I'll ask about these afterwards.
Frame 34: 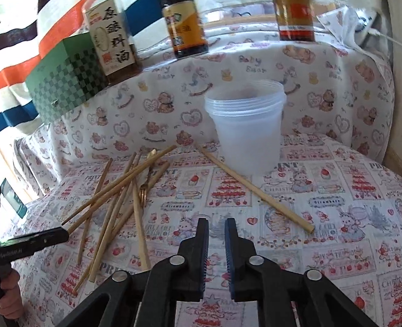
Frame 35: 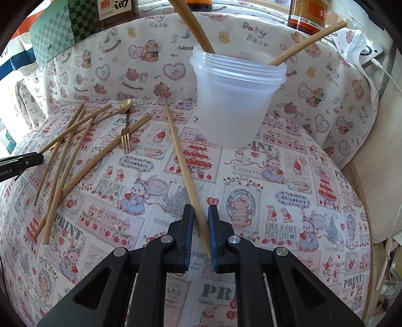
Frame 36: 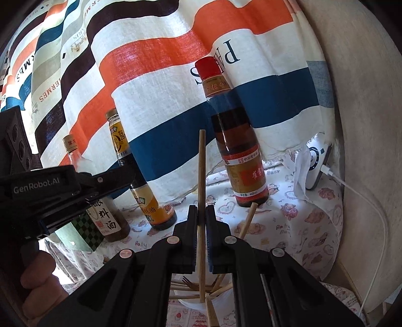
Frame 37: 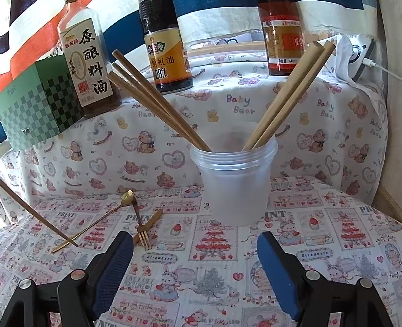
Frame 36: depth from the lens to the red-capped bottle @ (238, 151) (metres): 0.226
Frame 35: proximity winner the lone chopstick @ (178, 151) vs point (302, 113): lone chopstick @ (178, 151)
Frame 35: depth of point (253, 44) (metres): 0.140
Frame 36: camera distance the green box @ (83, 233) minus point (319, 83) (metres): 0.121
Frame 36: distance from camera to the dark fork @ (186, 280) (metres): 0.189
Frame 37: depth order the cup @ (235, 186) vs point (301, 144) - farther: point (301, 144)
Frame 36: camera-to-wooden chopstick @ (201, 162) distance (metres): 0.126
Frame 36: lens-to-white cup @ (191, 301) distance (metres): 0.163
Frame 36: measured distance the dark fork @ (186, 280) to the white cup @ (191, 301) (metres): 0.036
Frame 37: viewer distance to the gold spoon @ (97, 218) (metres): 0.293
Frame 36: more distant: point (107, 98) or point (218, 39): point (107, 98)
